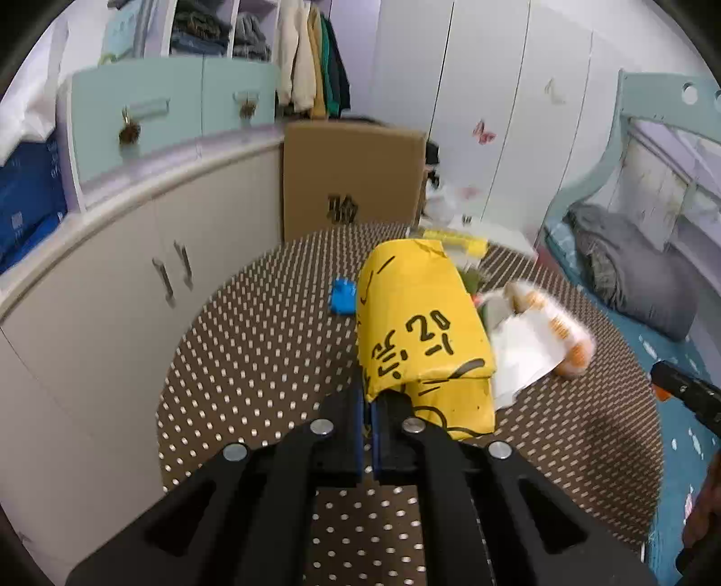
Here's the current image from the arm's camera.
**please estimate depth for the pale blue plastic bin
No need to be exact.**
I don't see any pale blue plastic bin in this image.

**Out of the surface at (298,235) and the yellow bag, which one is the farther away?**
The surface at (298,235).

